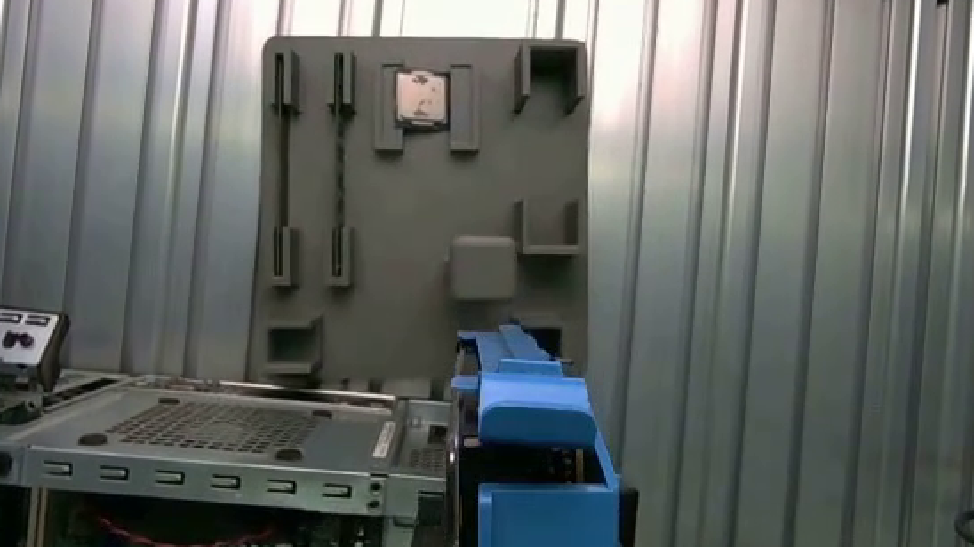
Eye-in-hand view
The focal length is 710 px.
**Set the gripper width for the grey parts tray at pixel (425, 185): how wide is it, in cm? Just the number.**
20.1

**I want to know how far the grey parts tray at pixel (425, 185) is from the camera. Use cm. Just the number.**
44.6

